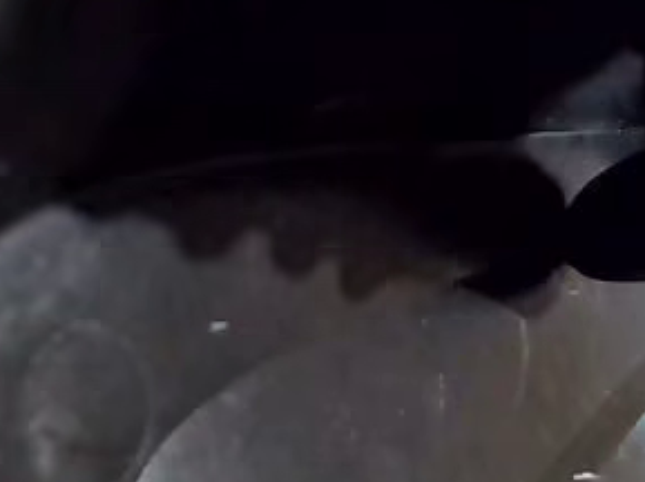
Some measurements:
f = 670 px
Compare the surface at (579, 333) with the surface at (351, 418): which one is closer to the camera? Format: JSON Answer: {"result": "surface at (351, 418)"}
How far away does the surface at (422, 246) sit from the point where this was shot in m? Format: JSON Answer: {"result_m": 0.102}
Tell me how far into the scene the surface at (434, 251) sits, measured from the camera. [m] Format: JSON Answer: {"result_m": 0.102}
Work out how far the surface at (527, 322) is from the camera's viewpoint. [m] Format: JSON Answer: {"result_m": 0.111}
